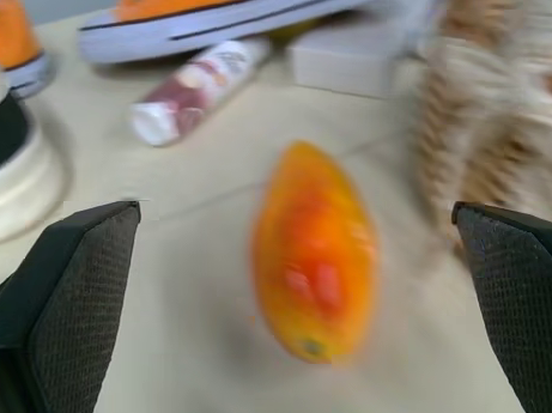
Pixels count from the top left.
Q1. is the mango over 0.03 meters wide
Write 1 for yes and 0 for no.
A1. 1

